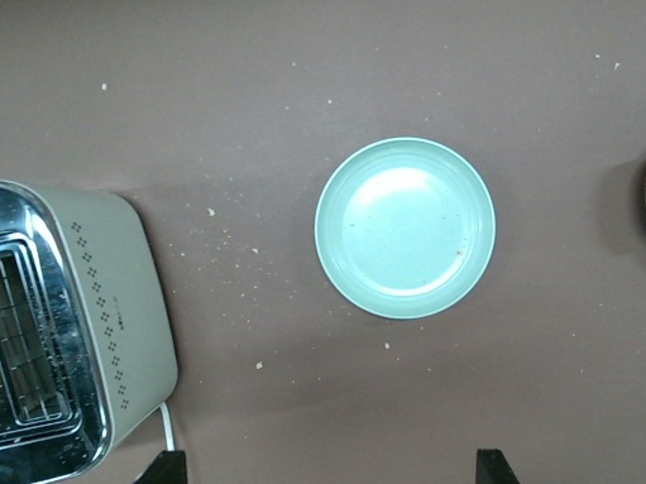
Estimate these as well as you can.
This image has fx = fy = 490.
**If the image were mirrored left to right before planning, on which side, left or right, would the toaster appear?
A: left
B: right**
B

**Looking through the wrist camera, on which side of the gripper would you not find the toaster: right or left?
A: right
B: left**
A

